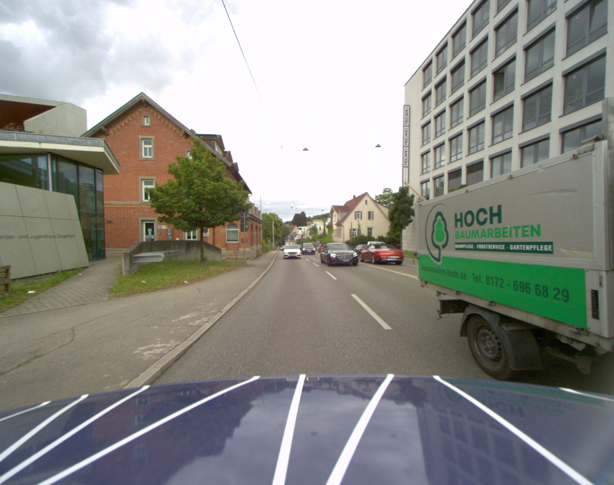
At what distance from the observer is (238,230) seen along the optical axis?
21.9 metres

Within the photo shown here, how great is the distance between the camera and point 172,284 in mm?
9555

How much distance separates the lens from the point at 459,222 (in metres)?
3.05

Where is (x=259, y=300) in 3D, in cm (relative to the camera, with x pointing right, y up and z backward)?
(-142, -172, -766)

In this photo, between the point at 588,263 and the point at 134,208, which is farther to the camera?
the point at 134,208

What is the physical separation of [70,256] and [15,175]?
6.94 metres

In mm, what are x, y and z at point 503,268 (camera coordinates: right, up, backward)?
(1933, -256, -2587)

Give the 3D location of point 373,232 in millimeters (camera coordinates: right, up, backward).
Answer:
(14284, 2223, -56652)

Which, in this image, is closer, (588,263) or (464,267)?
(588,263)

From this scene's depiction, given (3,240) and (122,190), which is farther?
(122,190)

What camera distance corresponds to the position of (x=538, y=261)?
2163mm

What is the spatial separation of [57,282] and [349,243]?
47.3 metres

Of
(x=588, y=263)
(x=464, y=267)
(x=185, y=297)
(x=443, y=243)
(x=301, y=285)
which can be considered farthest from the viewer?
(x=301, y=285)

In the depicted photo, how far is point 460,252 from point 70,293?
998cm

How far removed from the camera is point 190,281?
10377mm

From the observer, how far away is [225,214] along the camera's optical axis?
13.9 m

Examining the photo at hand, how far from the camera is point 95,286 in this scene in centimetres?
856

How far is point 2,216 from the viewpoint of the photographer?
7.98 m

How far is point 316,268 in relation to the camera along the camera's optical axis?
51.6ft

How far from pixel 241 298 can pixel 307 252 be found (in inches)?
1147

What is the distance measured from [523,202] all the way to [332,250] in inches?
617

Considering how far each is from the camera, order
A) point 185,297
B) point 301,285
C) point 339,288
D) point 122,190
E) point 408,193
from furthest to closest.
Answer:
point 408,193
point 122,190
point 301,285
point 339,288
point 185,297

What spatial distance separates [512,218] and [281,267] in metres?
15.6
